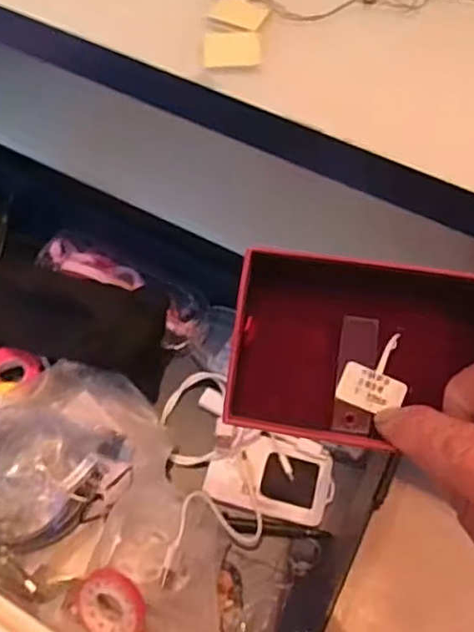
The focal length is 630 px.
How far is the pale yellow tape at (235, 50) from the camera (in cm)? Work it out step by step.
Edges: (201, 51), (262, 50)
Real size ≈ 3.5 cm
Size in pixels = √((262 − 201)² + (51 − 50)²) = 61 px
Distance from the camera = focal length × real size ÷ size in pixels = 630 × 3.5 ÷ 61 = 36.1 cm
